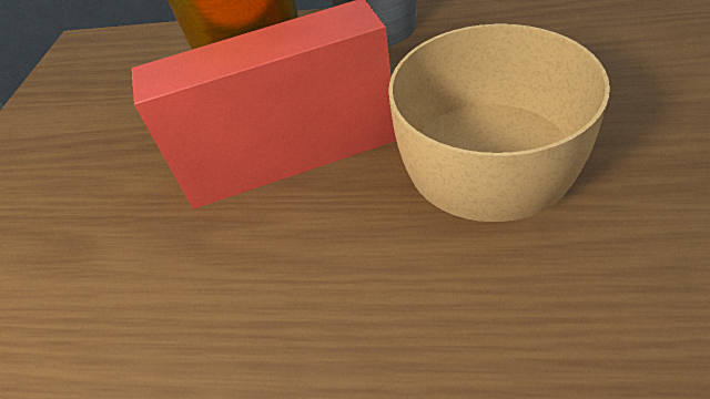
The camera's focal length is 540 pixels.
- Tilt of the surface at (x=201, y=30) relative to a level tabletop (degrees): 88
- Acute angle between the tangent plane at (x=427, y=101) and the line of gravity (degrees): 10
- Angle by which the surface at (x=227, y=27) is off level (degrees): 88
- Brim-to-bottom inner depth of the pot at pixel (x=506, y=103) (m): 0.071
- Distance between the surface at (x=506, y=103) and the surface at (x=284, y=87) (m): 0.195
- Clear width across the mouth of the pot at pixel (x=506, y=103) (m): 0.141
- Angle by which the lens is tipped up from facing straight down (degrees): 42
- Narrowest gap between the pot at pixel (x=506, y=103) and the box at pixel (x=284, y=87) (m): 0.004
